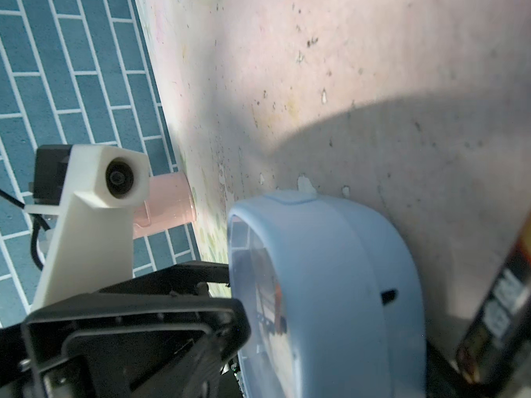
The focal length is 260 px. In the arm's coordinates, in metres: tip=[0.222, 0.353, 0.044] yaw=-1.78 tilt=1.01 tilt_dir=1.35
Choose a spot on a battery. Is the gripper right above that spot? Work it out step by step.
Battery: pixel (511, 351)
Spot straight below the gripper: (370, 304)
Offset right in the image ≈ 0.045 m
Offset up in the image ≈ 0.037 m, after correcting for the viewing angle (in raw pixels, the point is below the landing spot)
Image right, in the arm's axes = (cos(yaw), sin(yaw)) = (cos(-1.78), sin(-1.78)) = (-0.208, -0.978)
Image up, in the arm's axes = (-sin(yaw), cos(yaw)) = (0.978, -0.208)
Move = offset right × image right + offset up × image up = 0.045 × (-0.208, -0.978) + 0.037 × (0.978, -0.208) = (0.027, -0.052) m
Target = tip + move = (0.222, 0.353) + (0.027, -0.052) = (0.249, 0.301) m
Length of the move = √(0.027² + (-0.052)²) = 0.059 m
Lined up (within 0.02 m)? 0.059 ≥ 0.02, so no
